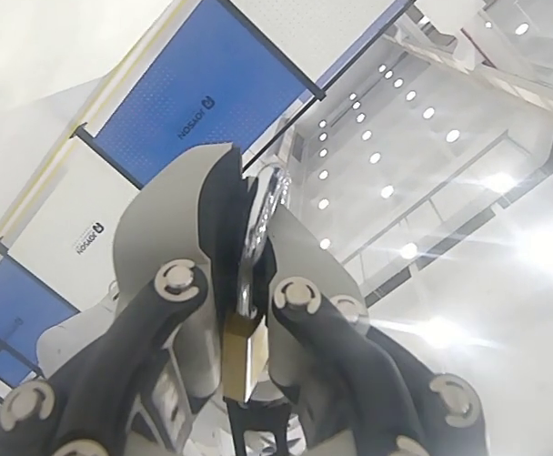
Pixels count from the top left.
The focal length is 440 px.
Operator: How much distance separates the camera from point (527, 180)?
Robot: about 6.366 metres
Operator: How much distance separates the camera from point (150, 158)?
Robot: about 3.292 metres
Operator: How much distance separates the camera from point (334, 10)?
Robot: about 2.672 metres
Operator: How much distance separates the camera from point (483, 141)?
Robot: about 6.746 metres
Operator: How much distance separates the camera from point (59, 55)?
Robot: about 0.380 metres
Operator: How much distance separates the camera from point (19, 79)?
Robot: about 0.353 metres
